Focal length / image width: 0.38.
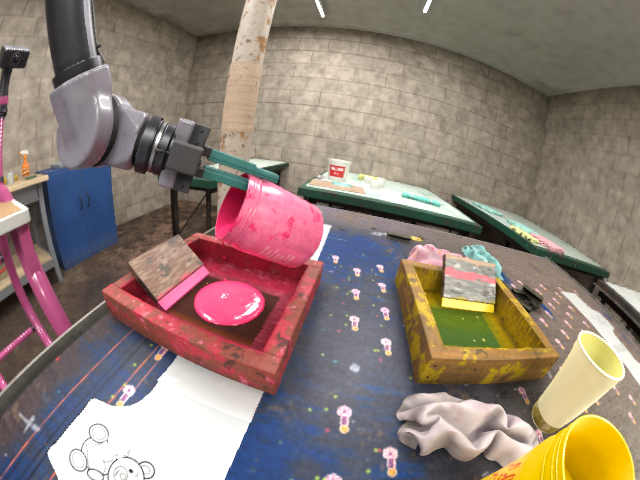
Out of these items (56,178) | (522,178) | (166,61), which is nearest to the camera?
(56,178)

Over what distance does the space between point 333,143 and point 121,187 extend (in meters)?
2.805

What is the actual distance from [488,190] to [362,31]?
274.6cm

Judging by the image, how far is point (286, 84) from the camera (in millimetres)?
2740

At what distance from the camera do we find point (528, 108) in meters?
2.190

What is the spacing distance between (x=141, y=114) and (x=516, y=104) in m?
3.995

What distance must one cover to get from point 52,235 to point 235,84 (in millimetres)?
2160

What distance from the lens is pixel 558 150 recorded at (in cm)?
198.2

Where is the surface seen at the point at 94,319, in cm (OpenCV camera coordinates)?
(-36.0, 12.7, 25.3)

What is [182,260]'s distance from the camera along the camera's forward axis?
0.377 m

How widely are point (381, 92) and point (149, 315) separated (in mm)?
3217

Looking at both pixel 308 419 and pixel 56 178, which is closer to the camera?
pixel 308 419

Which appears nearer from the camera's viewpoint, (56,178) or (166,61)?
(56,178)

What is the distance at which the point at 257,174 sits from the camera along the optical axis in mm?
298

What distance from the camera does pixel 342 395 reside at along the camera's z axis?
0.240m

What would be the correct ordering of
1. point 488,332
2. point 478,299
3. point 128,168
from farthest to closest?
1. point 478,299
2. point 488,332
3. point 128,168

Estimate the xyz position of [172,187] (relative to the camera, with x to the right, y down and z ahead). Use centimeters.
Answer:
(-17.0, -6.0, 24.0)

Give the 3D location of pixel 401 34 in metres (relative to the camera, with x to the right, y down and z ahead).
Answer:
(1.031, -2.601, 2.170)

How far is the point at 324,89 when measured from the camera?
2.701m

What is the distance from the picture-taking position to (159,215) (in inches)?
112.43

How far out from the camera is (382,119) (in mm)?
2729

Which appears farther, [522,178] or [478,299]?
[522,178]

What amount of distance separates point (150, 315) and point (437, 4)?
2.885 m
